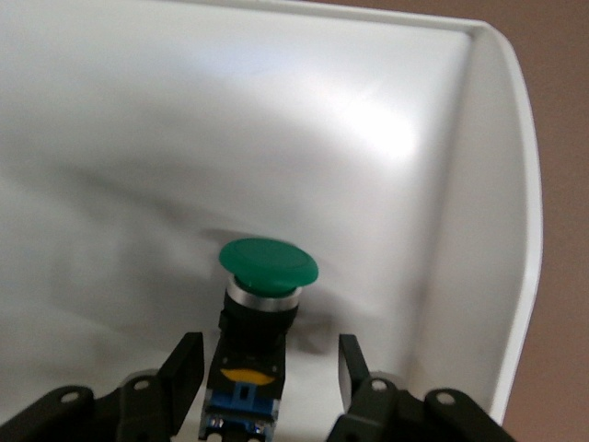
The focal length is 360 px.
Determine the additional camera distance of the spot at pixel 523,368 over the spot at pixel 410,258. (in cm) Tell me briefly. 10.9cm.
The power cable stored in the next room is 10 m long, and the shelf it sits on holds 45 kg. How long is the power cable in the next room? 10 m
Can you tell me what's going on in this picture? A push button with a green cap, a silver ring and a black and blue body is in a shiny white bin. Two black gripper fingers are positioned on either side of it. A plain brown surface shows beyond the bin's edge.
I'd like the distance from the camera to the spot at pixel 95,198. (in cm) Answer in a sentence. The spot at pixel 95,198 sits about 15.3cm away.
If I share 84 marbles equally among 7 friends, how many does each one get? Each friend gets 12 marbles.
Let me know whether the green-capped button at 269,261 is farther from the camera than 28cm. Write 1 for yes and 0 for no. 0
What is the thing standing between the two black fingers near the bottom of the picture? A push button switch
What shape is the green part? Round, like a mushroom cap
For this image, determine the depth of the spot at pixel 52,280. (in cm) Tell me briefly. Roughly 16.2cm.
